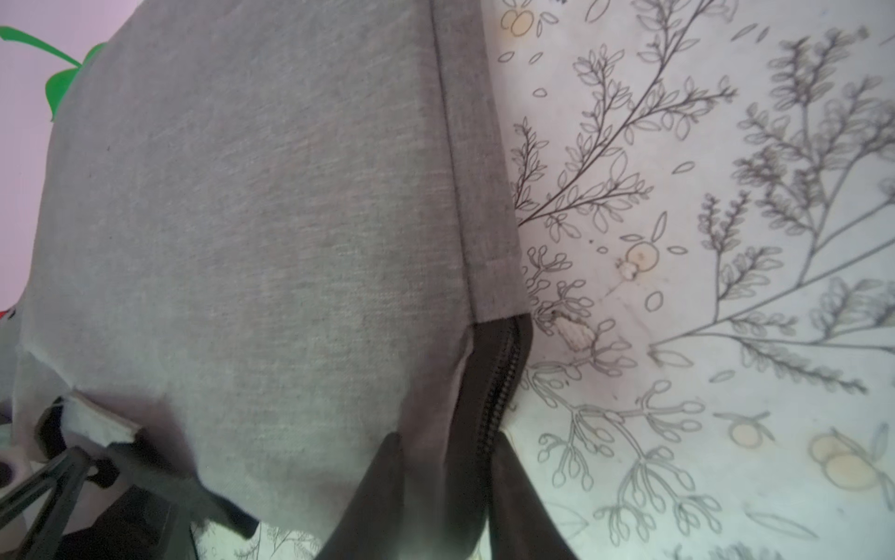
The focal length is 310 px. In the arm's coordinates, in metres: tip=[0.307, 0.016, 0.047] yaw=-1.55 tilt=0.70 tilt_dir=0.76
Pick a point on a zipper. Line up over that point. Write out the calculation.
Zipper: pixel (499, 383)
Going straight down, the gripper lands at: (445, 457)
Offset right in the image ~ 0.014 m
Offset up in the image ~ 0.021 m
Image right, in the arm's axes = (cos(yaw), sin(yaw)) = (cos(-1.55), sin(-1.55)) = (0.021, -1.000)
Image up, in the arm's axes = (-sin(yaw), cos(yaw)) = (1.000, 0.021)
Move = offset right * image right + offset up * image up = 0.014 * (0.021, -1.000) + 0.021 * (1.000, 0.021) = (0.021, -0.014) m
Target = tip + move = (0.307, 0.016) + (0.021, -0.014) = (0.328, 0.002) m
Distance to move = sqrt(0.021**2 + (-0.014)**2) = 0.025 m
Already lined up (within 0.02 m)? 0.025 >= 0.02, so no
